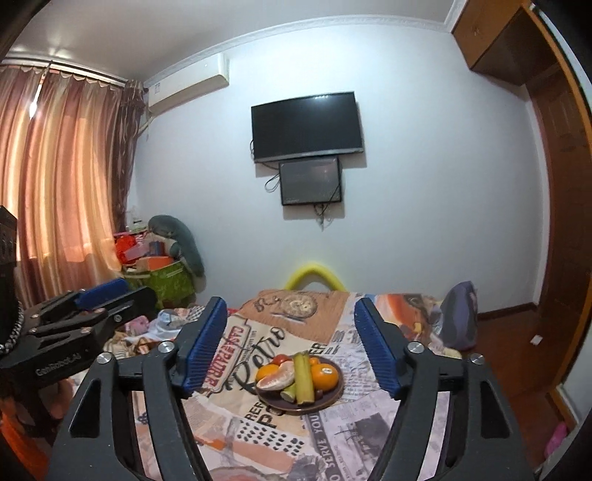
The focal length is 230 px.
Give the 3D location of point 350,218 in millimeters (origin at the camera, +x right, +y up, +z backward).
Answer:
(396, 177, -1450)

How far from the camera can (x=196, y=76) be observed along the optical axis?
1.38 metres

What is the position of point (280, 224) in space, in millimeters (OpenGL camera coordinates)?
(-62, 144, -1574)

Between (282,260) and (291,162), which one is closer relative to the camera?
(291,162)

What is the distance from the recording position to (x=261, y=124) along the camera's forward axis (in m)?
1.41

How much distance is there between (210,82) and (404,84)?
4.833 feet

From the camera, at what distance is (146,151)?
5.805 ft

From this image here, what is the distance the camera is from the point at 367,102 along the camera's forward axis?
1.27 m

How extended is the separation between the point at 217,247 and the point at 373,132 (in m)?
1.42

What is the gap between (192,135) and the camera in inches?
63.93

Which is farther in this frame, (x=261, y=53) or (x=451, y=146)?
(x=261, y=53)

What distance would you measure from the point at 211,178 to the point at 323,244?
981 millimetres

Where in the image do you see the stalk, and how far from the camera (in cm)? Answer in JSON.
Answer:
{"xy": [303, 377], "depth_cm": 38.3}

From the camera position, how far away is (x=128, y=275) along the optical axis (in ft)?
4.71

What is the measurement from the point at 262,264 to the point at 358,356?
1.21m

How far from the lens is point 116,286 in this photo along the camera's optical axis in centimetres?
16.4

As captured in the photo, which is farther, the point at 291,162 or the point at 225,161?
the point at 225,161

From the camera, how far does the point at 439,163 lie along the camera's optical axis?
4.018ft
